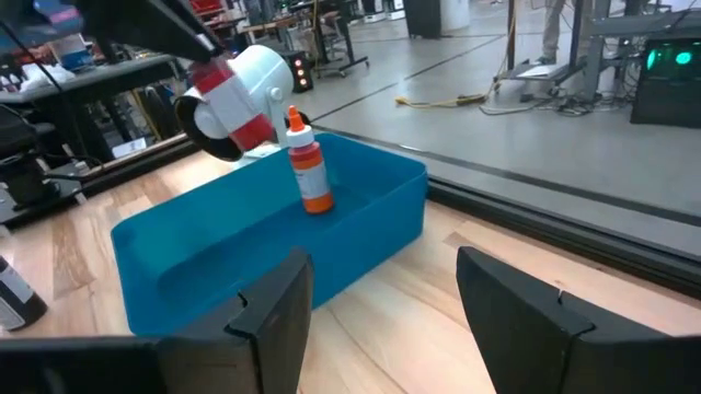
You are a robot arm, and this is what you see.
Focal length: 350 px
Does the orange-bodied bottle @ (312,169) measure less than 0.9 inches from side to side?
no

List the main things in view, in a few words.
Blue bin, bottles, robot arm, black gripper, wooden table

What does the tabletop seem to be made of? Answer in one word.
Wood

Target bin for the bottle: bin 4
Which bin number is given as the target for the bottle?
The bottle should go in bin 4.

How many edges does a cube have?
A cube has twelve edges.

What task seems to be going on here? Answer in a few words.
Moving bottles with robot arms

